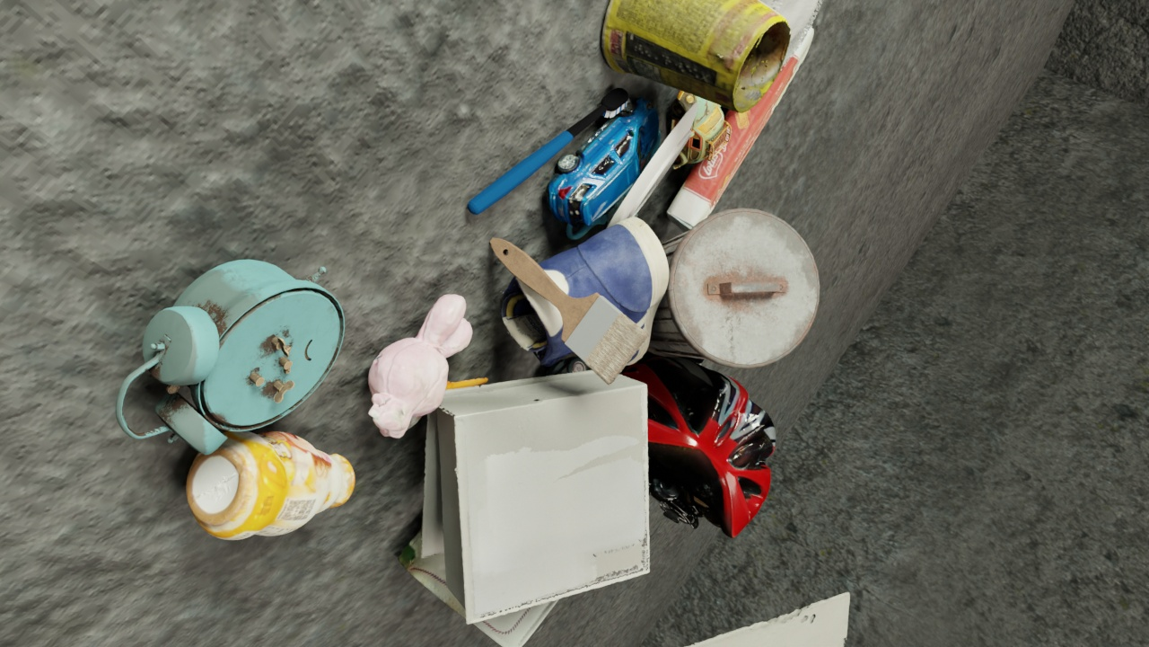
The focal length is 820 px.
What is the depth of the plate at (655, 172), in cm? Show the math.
Edges: (701, 104), (618, 223)
Physical size parallel to the image plane ≈ 12.1 cm
Size in the image = √((701 - 618)² + (223 - 104)²) = 145 px
Depth = focal length × physical size / size in the image = 820 × 12.1 / 145 = 68.4 cm
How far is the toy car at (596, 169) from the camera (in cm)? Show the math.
Edges: (651, 102), (557, 220)
Physical size parallel to the image plane ≈ 12.0 cm
Size in the image = √((651 - 557)² + (220 - 102)²) = 151 px
Depth = focal length × physical size / size in the image = 820 × 12.0 / 151 = 65.2 cm
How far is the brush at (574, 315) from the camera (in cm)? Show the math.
Edges: (490, 241), (633, 357)
Physical size parallel to the image plane ≈ 13.2 cm
Size in the image = √((633 - 490)² + (357 - 241)²) = 184 px
Depth = focal length × physical size / size in the image = 820 × 13.2 / 184 = 58.8 cm
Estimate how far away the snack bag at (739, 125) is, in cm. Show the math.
Edges: (809, 26), (684, 226)
Physical size parallel to the image plane ≈ 23.8 cm
Size in the image = √((809 - 684)² + (226 - 26)²) = 236 px
Depth = focal length × physical size / size in the image = 820 × 23.8 / 236 = 82.7 cm
